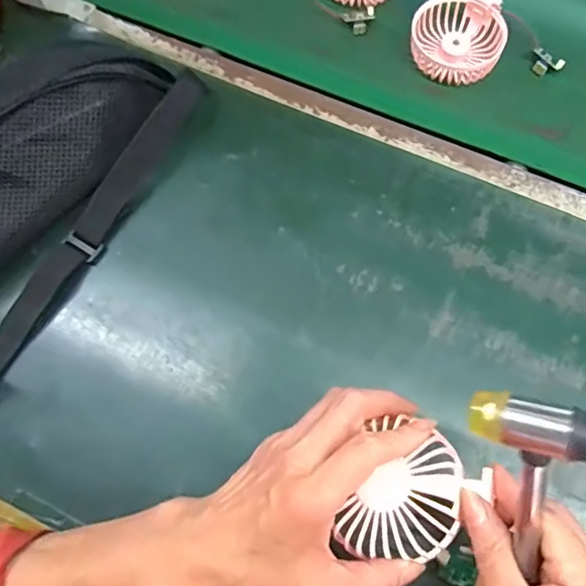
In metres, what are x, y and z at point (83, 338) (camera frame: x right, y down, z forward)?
(-0.163, 0.035, 0.441)

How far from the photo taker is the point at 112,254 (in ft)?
1.531

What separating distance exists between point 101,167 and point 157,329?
5.70 inches

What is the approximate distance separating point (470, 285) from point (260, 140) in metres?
0.230

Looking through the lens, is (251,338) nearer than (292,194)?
Yes

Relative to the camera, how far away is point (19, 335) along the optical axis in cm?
44.6

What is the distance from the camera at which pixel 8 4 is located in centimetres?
55.3

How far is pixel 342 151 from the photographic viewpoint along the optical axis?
482 mm

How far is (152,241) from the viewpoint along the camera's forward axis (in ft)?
1.526

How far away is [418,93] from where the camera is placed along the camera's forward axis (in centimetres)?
53.4

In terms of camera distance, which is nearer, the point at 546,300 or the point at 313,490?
the point at 313,490

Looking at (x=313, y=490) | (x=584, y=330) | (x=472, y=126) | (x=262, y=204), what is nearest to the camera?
(x=313, y=490)

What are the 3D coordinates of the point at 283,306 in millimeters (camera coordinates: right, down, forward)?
(-7, 11, 432)

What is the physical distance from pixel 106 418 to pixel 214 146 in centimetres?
24.7

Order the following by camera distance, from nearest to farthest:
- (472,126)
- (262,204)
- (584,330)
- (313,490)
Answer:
(313,490), (584,330), (262,204), (472,126)

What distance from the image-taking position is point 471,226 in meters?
0.444

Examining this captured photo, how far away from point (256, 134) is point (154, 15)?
0.583ft

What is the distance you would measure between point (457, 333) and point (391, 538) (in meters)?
0.180

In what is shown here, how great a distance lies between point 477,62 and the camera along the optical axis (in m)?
0.490

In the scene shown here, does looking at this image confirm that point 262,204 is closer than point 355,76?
Yes

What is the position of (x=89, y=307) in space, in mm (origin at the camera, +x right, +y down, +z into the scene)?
(-164, 12, 457)

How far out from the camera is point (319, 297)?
43.4 cm

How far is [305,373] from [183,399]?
9.6cm
